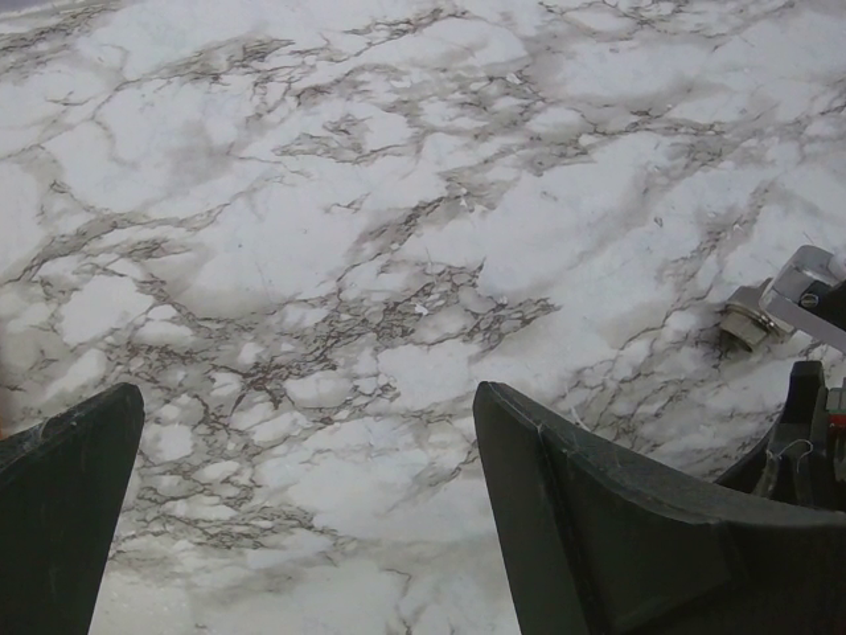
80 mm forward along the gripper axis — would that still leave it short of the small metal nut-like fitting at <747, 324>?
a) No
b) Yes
b
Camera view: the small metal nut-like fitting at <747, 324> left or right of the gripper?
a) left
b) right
b
